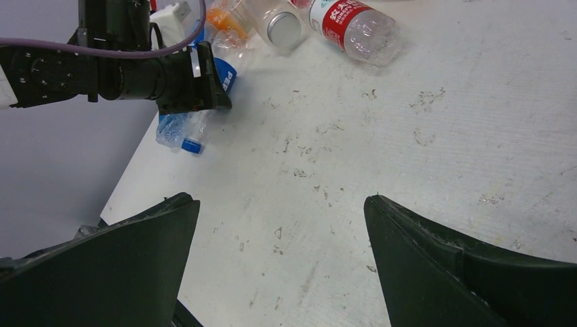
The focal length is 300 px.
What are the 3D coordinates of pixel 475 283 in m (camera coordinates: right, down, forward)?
(0.042, 0.027, 0.065)

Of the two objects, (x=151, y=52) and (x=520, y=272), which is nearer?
(x=520, y=272)

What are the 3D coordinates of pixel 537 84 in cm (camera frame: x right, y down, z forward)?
(23.2, -7.3, 26.9)

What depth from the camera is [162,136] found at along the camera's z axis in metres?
0.55

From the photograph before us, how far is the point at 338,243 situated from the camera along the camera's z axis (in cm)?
31.6

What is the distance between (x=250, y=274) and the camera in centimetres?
36.4

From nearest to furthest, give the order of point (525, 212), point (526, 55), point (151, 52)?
point (525, 212)
point (526, 55)
point (151, 52)

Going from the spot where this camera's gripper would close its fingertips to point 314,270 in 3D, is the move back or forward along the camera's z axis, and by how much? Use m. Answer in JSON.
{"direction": "forward", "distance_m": 0.169}

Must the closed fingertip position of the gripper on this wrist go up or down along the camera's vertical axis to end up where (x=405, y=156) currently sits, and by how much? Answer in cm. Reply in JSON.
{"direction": "up", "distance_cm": 2.5}

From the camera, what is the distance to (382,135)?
1.108ft

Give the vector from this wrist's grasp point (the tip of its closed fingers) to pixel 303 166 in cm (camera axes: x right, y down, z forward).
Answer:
(2.6, -1.4, 23.5)

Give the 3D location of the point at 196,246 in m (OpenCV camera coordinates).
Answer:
(-0.133, 0.124, 0.437)

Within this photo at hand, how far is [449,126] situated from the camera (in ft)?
0.98

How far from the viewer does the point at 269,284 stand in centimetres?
34.2

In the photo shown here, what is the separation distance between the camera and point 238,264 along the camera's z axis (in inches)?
14.95

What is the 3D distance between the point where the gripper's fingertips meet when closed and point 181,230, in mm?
49

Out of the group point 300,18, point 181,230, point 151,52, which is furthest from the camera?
point 300,18

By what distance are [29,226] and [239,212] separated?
0.49m

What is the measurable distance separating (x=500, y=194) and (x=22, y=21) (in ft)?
2.50

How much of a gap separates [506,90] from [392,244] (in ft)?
0.85

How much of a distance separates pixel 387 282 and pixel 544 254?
18.4 cm

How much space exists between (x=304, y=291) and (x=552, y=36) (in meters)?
0.35

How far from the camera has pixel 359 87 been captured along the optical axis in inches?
15.15

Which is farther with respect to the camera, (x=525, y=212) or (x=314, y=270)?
(x=314, y=270)

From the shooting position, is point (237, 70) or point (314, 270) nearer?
point (314, 270)

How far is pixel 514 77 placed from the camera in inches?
11.14

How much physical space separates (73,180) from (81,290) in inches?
27.62
